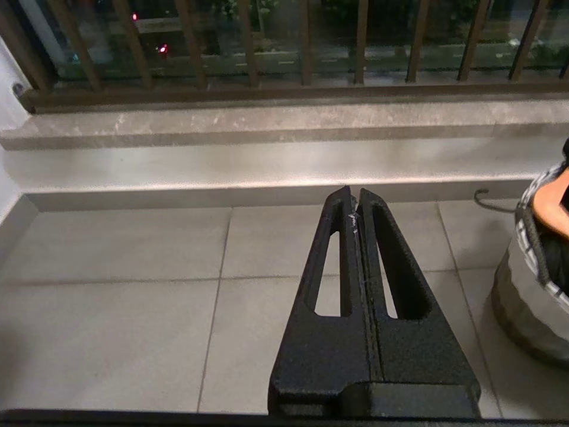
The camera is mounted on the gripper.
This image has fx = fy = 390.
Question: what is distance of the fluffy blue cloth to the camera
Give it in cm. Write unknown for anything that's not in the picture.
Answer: unknown

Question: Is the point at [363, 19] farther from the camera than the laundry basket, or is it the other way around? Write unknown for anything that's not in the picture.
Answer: The point at [363, 19], by depth.

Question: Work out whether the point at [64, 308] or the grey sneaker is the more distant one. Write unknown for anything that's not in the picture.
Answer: unknown

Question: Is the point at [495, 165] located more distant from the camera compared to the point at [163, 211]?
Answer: no

